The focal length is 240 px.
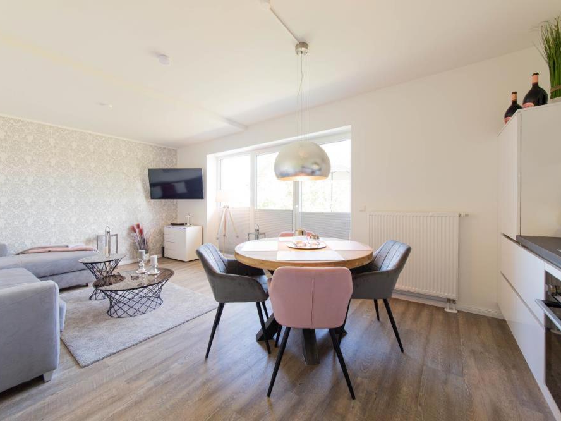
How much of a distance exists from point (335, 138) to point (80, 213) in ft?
14.8

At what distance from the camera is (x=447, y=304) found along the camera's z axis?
2.58 metres

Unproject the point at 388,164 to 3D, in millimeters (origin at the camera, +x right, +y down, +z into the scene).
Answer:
(1314, -564, 2932)

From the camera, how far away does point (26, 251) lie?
3330 millimetres

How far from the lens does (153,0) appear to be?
1.62 meters

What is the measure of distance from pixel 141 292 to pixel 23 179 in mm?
2703

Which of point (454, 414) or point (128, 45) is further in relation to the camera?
point (128, 45)

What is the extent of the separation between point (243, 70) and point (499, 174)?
2.73 metres

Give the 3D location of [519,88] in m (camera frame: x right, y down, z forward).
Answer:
(2.20, -1.13, 2.24)

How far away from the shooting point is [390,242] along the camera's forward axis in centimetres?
220

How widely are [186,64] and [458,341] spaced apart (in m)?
3.53

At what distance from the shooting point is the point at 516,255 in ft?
5.99

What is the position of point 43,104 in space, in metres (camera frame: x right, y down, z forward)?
(-3.13, -1.39, 3.10)

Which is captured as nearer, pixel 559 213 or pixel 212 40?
pixel 559 213

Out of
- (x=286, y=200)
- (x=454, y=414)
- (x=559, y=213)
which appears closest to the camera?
(x=454, y=414)

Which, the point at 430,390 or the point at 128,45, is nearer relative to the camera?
the point at 430,390

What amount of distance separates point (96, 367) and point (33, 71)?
2821 millimetres

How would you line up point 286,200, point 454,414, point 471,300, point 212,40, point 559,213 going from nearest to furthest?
1. point 454,414
2. point 559,213
3. point 212,40
4. point 471,300
5. point 286,200

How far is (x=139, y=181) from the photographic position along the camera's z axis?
499 cm

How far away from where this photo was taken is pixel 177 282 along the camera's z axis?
139 inches

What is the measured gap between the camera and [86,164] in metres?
4.20

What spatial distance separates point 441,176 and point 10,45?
13.7 ft

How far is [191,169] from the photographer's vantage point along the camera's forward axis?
512 cm
